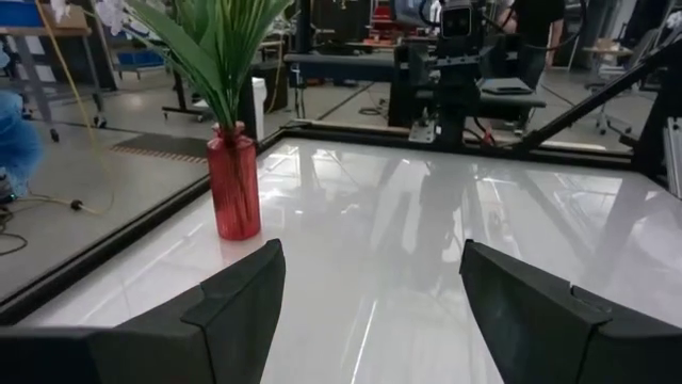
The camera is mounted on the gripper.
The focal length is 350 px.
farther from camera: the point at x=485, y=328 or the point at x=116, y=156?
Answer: the point at x=116, y=156
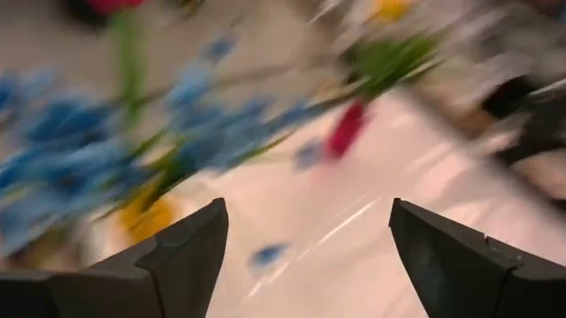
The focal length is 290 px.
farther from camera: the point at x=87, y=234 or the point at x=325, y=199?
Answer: the point at x=325, y=199
